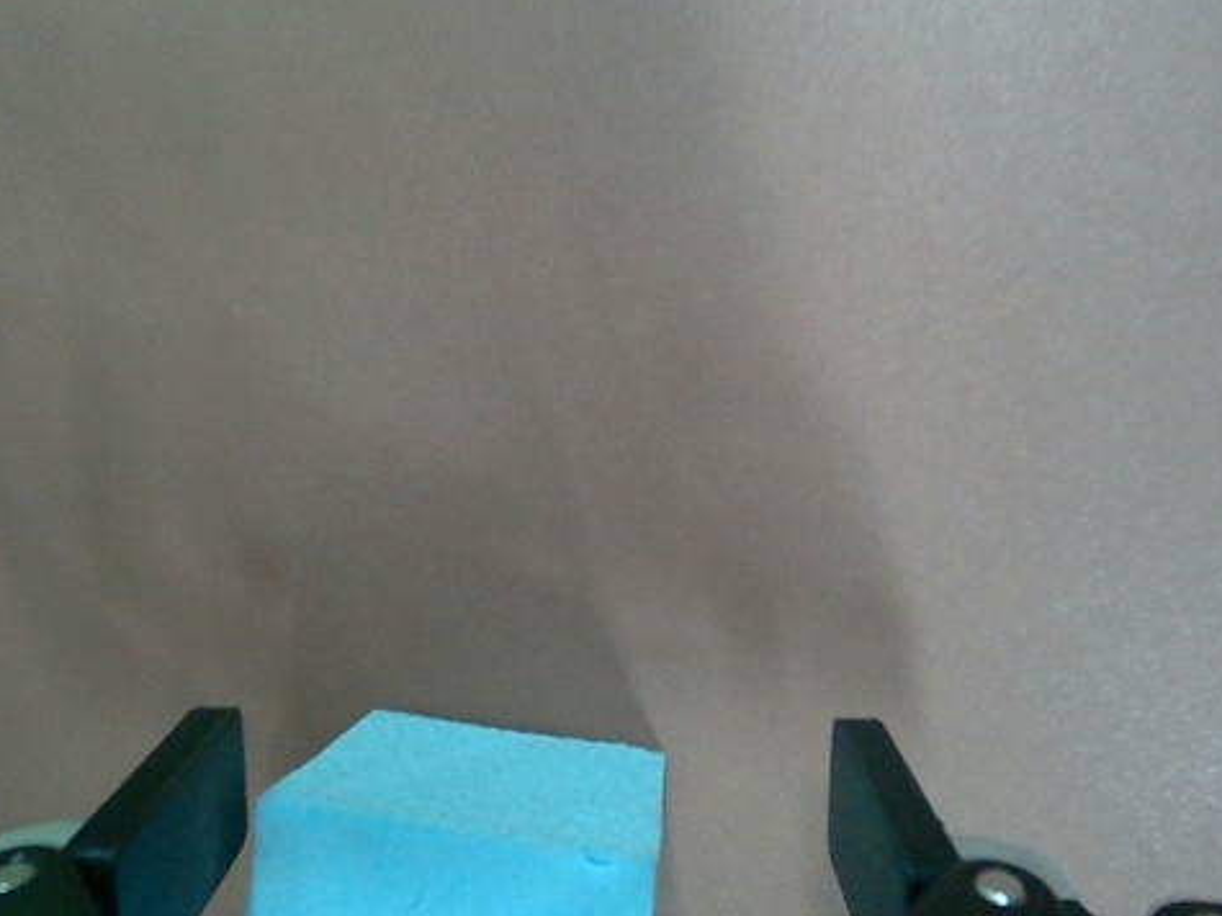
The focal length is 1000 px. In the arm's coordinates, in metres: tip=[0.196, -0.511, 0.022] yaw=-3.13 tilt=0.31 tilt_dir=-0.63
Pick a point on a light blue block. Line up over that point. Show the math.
Light blue block: pixel (464, 858)
Going straight down, the gripper lands at: (539, 768)
Offset right in the image ~ -0.002 m
Offset up in the image ~ -0.006 m
Image right, in the arm's axes = (cos(yaw), sin(yaw)) = (cos(-3.13), sin(-3.13)) = (-1.000, -0.012)
Image up, in the arm's axes = (-sin(yaw), cos(yaw)) = (0.012, -1.000)
Move = offset right * image right + offset up * image up = -0.002 * (-1.000, -0.012) + (-0.006) * (0.012, -1.000) = (0.002, 0.006) m
Target = tip + move = (0.196, -0.511) + (0.002, 0.006) = (0.198, -0.505) m
Length of the move = sqrt(0.002**2 + 0.006**2) = 0.006 m
Already lined up (within 0.02 m)? 0.006 < 0.02, so yes
